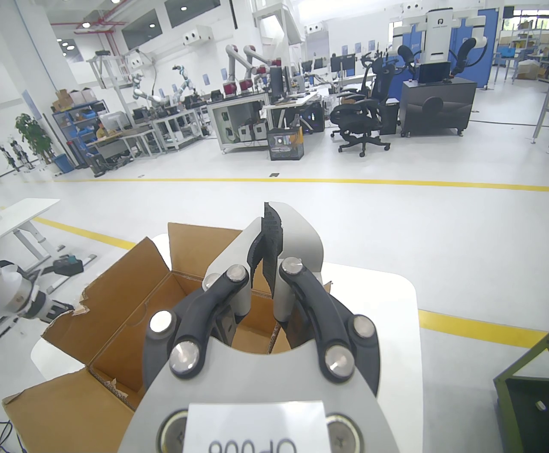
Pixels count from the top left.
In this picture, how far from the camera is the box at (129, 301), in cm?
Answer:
41.1
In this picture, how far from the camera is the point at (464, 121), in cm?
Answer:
247.6
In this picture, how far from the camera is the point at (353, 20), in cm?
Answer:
465.9
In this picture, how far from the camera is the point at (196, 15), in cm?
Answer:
520.0
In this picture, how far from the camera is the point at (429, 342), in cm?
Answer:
87.4
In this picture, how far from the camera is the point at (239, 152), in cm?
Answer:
364.6
